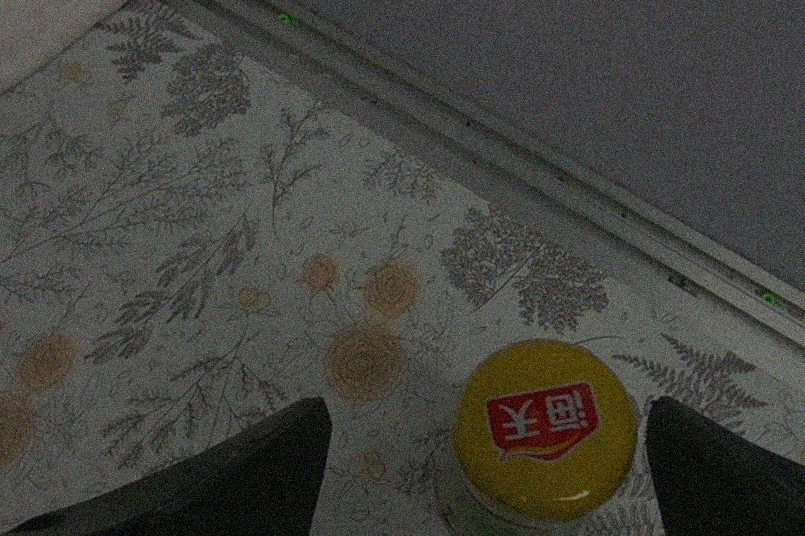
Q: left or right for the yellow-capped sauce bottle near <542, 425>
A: Right
